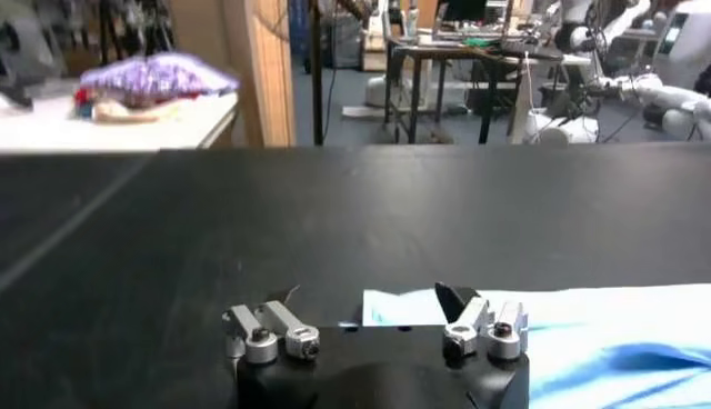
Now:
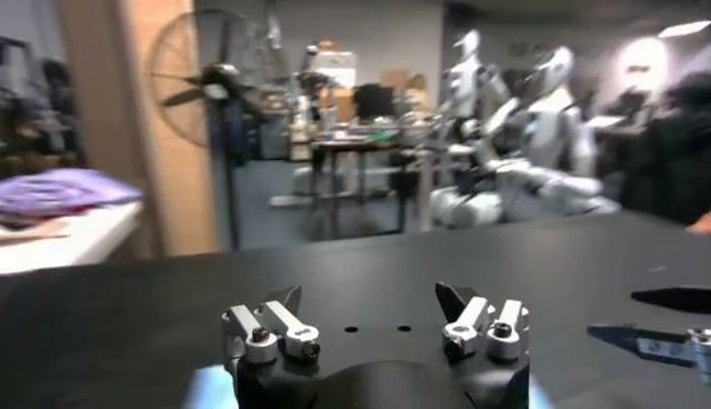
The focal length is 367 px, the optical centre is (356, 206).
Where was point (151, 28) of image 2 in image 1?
out of view
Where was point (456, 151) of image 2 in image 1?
[570, 62]
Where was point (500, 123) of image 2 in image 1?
[620, 32]
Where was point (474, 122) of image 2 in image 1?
[585, 30]
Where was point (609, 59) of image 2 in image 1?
out of view
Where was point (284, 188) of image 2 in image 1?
[356, 98]
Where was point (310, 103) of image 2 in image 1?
[389, 4]
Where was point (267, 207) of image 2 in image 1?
[338, 117]
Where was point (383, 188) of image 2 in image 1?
[461, 105]
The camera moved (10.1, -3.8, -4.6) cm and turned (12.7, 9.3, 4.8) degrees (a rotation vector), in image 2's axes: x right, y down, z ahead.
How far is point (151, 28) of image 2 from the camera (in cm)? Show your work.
In image 1: out of view, so can't triangulate
Depth by eye ≈ 160.3 cm
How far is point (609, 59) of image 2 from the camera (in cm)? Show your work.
In image 1: out of view, so can't triangulate
Depth by eye ≈ 724.0 cm
